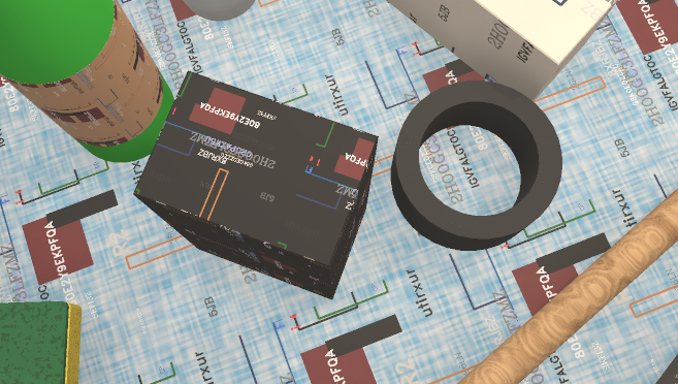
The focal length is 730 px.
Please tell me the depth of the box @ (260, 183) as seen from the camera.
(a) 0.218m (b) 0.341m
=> b
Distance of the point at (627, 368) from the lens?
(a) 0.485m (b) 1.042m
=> a
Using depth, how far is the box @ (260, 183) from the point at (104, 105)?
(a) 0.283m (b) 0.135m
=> b
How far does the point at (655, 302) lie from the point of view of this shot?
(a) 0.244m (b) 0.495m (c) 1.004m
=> b
